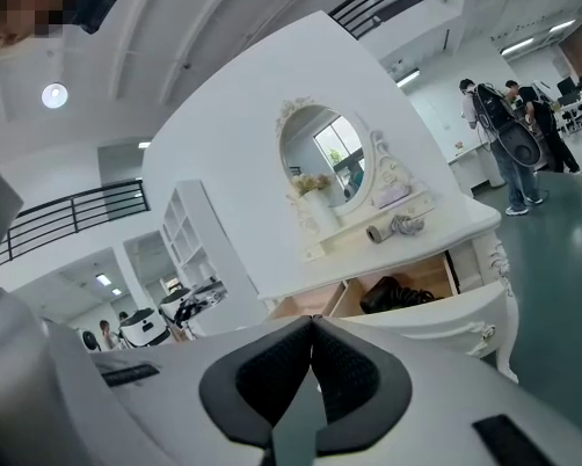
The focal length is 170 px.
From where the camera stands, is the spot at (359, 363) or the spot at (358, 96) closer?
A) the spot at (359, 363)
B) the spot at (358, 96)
A
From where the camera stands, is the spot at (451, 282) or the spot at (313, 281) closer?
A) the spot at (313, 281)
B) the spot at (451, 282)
B
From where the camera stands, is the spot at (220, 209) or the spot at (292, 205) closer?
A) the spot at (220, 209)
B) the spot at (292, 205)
B
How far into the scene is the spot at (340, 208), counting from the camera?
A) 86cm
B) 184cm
A
